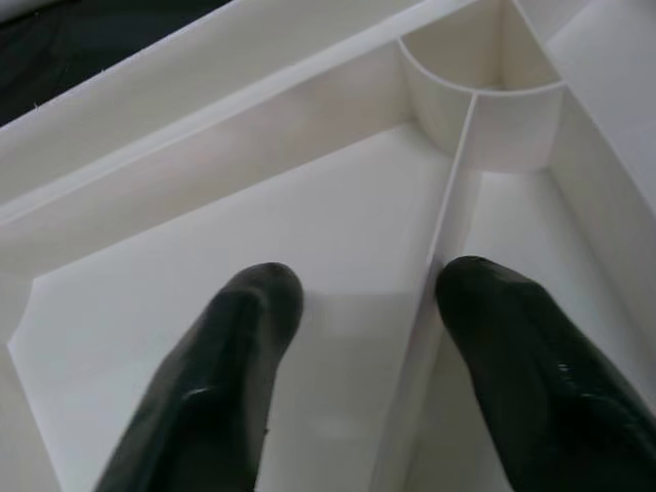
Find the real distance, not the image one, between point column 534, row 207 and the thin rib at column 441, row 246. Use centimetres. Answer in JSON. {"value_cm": 3.2}
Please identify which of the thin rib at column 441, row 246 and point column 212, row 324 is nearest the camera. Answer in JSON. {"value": "point column 212, row 324"}
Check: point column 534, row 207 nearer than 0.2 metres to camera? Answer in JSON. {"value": true}
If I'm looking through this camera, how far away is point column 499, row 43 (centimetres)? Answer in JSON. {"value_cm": 12.2}
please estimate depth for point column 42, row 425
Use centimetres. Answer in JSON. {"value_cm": 16.2}
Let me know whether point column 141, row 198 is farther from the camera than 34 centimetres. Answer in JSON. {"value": false}
